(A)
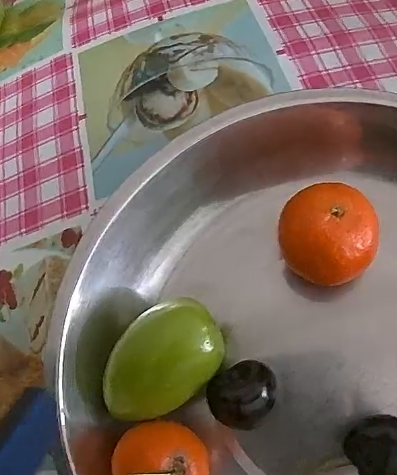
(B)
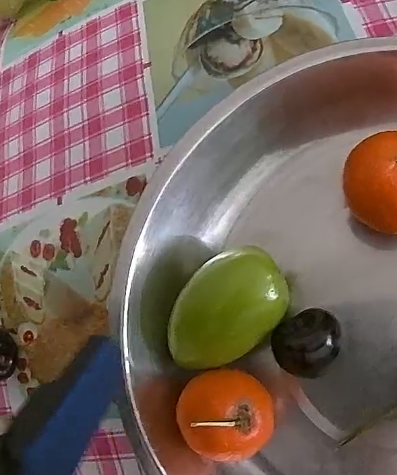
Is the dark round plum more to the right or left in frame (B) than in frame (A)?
right
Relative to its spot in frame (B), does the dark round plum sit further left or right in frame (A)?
left
